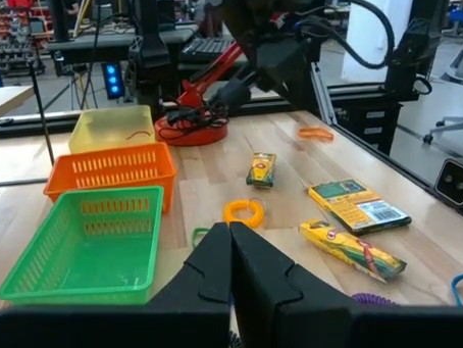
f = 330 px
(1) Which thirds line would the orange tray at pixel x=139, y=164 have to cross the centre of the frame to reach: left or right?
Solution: right
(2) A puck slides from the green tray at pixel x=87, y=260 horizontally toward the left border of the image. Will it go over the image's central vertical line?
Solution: no
